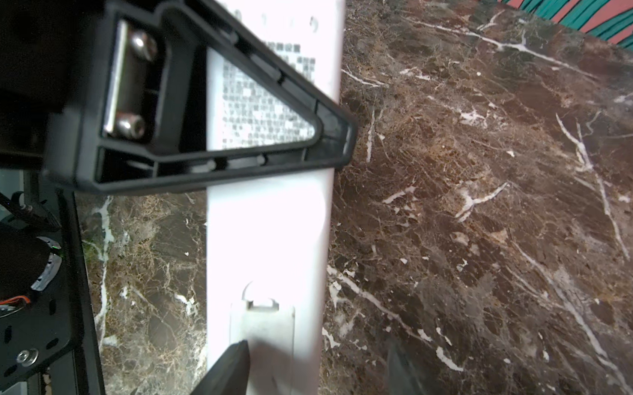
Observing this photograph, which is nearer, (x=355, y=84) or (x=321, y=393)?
(x=321, y=393)

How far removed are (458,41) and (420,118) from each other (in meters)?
0.176

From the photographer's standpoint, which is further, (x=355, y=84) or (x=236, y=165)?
(x=355, y=84)

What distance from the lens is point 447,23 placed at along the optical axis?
0.435 metres

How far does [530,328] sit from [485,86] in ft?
0.934

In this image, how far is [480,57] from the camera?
0.379m

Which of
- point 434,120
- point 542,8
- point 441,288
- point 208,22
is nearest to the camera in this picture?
point 208,22

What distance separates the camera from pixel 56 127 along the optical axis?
69mm

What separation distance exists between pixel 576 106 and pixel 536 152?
9.1 centimetres

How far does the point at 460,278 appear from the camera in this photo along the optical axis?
22.2cm

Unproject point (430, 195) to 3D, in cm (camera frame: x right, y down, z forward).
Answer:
(12.1, -0.1, 26.9)

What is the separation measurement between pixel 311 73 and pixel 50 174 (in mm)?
82

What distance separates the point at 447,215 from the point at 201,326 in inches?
10.12

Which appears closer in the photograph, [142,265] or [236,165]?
[236,165]

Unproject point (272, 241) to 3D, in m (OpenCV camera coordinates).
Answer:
(-0.017, 0.016, 0.096)

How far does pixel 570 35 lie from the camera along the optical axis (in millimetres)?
380

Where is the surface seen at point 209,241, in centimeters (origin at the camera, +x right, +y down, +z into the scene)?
(-4.1, 1.6, 9.7)

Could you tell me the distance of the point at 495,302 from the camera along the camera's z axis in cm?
20.9

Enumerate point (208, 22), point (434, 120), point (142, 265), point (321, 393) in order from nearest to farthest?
point (208, 22) → point (321, 393) → point (142, 265) → point (434, 120)

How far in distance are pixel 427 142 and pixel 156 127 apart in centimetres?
29.5

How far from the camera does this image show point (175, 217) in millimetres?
291

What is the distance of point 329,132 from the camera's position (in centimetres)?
8.9

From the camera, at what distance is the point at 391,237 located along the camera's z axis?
0.818ft
